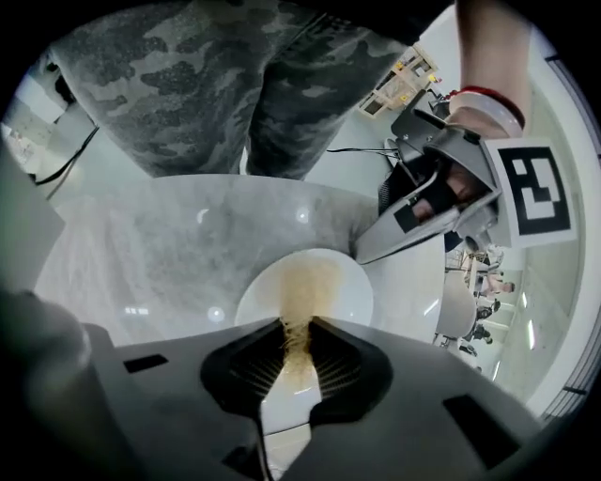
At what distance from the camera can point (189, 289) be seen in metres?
0.102

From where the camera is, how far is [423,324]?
23.6 cm

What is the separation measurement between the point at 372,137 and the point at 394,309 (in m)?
1.702

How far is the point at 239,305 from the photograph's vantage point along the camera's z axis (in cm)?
11.6

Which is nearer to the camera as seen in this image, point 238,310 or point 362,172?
point 238,310

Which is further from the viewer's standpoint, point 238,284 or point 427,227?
point 238,284

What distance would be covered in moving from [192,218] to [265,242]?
0.220 ft

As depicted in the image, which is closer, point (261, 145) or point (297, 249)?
point (297, 249)

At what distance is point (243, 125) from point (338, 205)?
16.9 centimetres

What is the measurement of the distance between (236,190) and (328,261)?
11.2 centimetres

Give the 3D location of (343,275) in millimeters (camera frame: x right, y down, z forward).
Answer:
(46, 34, 145)

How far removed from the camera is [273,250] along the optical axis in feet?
0.417

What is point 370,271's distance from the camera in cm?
16.7

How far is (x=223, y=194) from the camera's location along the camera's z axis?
0.367 ft

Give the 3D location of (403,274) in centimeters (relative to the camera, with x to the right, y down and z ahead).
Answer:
(16.4, 4.9, 19.4)

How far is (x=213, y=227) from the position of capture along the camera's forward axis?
4.32 inches

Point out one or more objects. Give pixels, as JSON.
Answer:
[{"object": "yellow sponge", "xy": [305, 291]}]

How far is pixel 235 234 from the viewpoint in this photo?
0.380ft
